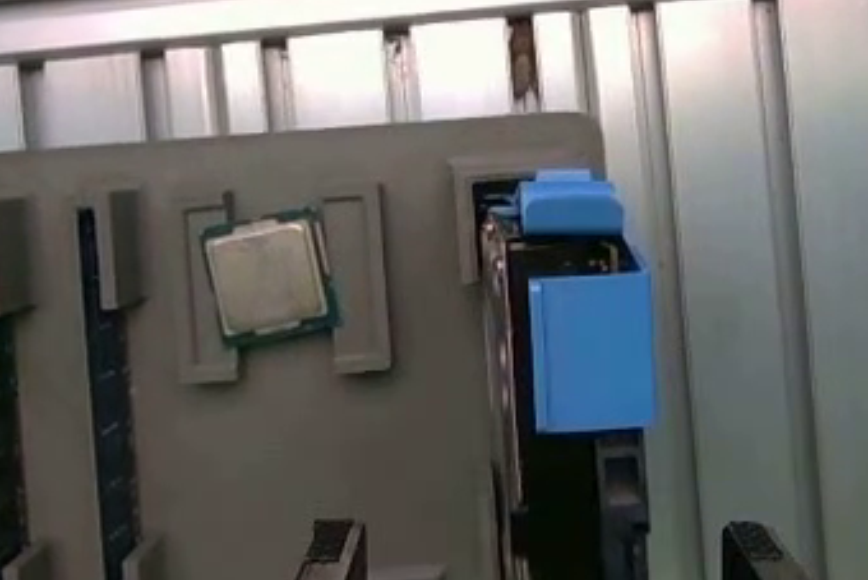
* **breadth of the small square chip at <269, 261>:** 0.035 meters
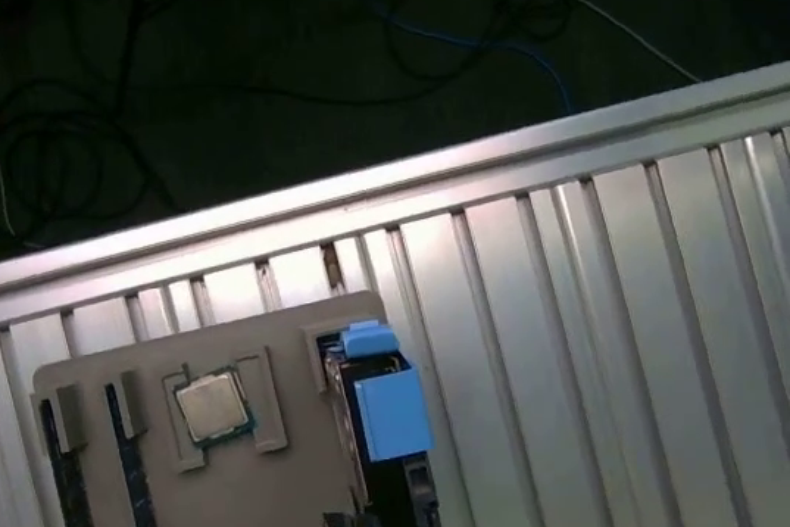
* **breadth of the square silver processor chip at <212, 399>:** 0.034 meters
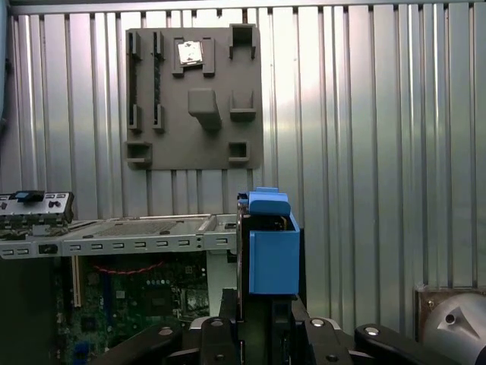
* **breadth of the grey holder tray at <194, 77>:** 0.201 meters
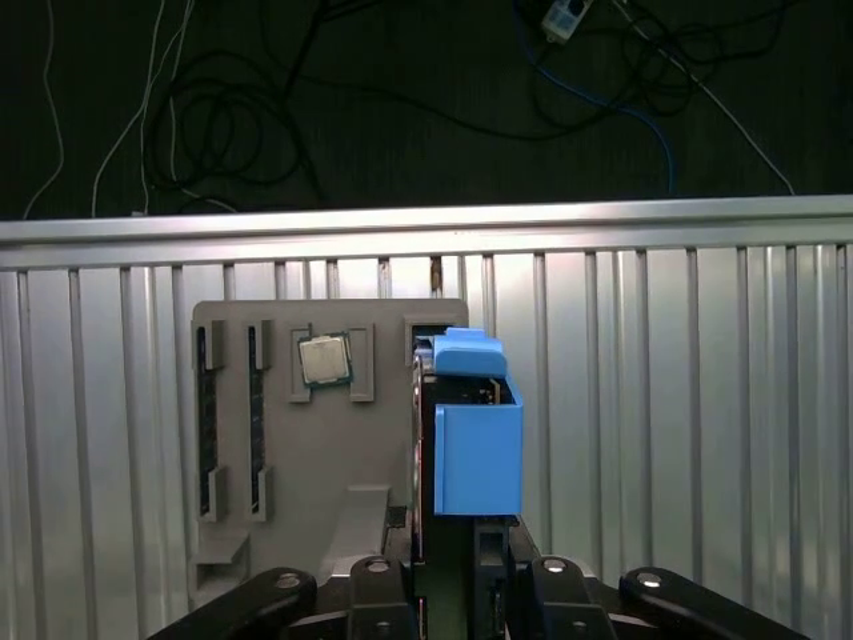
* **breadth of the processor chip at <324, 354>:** 0.035 meters
